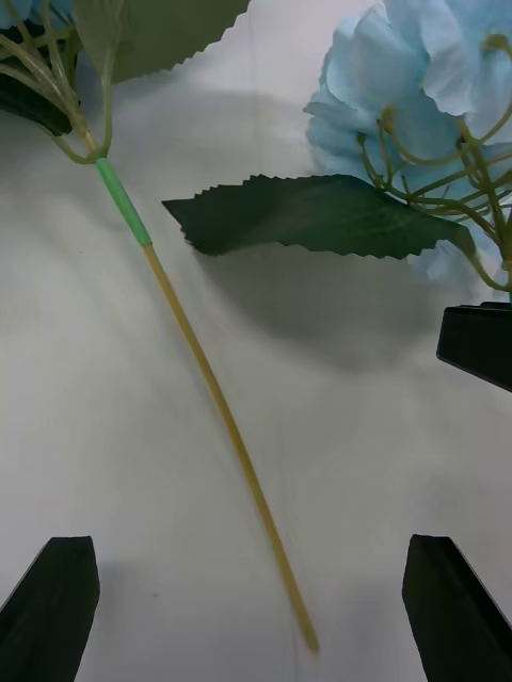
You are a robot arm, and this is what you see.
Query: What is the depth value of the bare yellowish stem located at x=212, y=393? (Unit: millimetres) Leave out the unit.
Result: 152
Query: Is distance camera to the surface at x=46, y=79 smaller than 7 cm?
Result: No
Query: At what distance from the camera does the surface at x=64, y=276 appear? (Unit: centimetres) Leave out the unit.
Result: 14.5
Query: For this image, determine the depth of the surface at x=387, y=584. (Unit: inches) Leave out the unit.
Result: 6.1
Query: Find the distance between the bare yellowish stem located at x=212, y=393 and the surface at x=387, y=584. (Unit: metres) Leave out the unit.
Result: 0.097
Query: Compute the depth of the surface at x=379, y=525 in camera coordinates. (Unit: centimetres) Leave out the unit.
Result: 16.0
